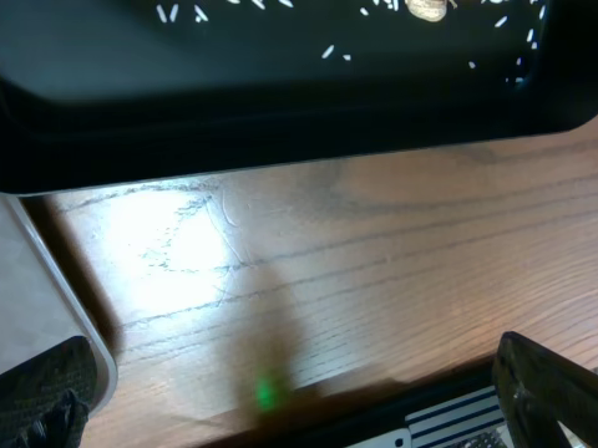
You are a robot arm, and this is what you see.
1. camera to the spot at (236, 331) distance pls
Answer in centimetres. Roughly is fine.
25 centimetres
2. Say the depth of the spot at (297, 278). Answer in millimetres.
243 millimetres
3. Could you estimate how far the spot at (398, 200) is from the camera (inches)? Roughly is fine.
9 inches
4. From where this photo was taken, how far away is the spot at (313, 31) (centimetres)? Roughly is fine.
18 centimetres
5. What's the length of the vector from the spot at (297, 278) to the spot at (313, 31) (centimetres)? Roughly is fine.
13 centimetres
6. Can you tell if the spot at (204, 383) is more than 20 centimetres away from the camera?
yep
